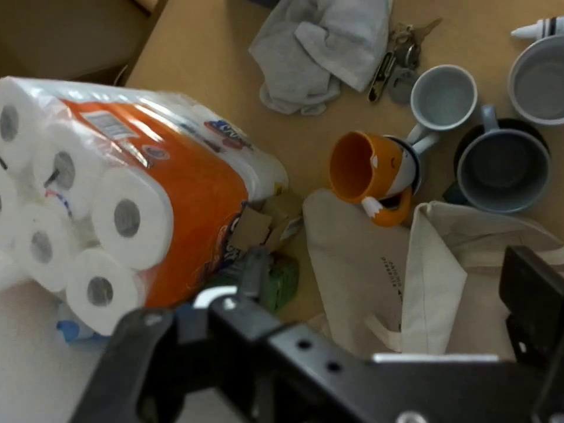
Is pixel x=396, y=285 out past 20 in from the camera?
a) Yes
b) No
a)
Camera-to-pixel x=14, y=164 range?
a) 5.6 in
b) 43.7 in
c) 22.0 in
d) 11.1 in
c)
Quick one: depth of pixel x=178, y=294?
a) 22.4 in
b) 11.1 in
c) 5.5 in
a)
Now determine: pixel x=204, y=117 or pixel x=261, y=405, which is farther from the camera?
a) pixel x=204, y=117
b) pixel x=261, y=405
a)
